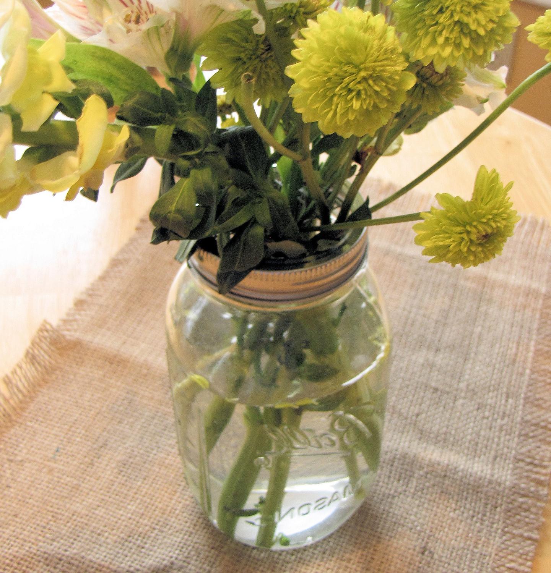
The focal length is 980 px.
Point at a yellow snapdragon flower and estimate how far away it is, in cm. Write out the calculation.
Position in the image: (85, 154)
Edges: (52, 191), (106, 105)
Apparent span = sqrt((106 - 52)^2 + (191 - 105)^2) = 102 px
True span ≈ 3.3 cm
Depth = focal length * true span / apparent span = 980 * 3.3 / 102 = 31.7 cm
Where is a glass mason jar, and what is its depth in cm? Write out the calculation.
Position in the image: (281, 392)
Edges: (274, 547), (288, 261)
Apparent span = sqrt((288 - 274)^2 + (547 - 261)^2) = 286 px
True span ≈ 14.4 cm
Depth = focal length * true span / apparent span = 980 * 14.4 / 286 = 49.3 cm
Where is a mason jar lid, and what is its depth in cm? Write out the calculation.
Position in the image: (290, 273)
Edges: (196, 275), (361, 264)
Apparent span = sqrt((361 - 196)^2 + (275 - 264)^2) = 165 px
True span ≈ 7.3 cm
Depth = focal length * true span / apparent span = 980 * 7.3 / 165 = 43.4 cm
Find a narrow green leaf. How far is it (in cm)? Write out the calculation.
Position in the image: (108, 70)
Edges: (65, 52), (159, 92)
Apparent span = sqrt((159 - 65)^2 + (92 - 52)^2) = 102 px
True span ≈ 3.9 cm
Depth = focal length * true span / apparent span = 980 * 3.9 / 102 = 37.5 cm
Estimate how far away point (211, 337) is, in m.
0.488
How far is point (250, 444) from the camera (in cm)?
48.5
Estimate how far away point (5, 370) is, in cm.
62.7
